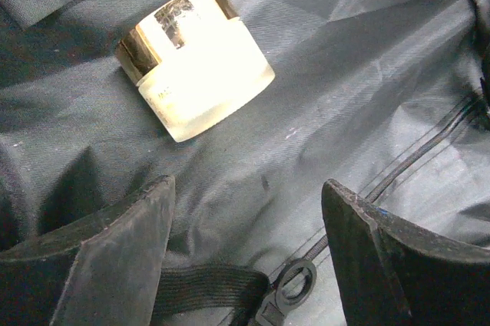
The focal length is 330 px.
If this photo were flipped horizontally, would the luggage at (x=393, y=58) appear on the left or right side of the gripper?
left
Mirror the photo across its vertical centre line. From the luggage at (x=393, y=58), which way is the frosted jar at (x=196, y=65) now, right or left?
right
